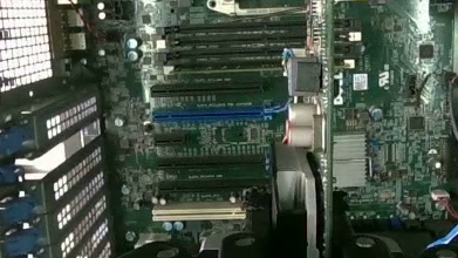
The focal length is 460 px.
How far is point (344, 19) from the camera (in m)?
0.36
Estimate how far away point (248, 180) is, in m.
0.38
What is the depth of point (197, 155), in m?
0.38
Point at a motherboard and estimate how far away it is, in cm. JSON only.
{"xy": [200, 28], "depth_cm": 36.4}
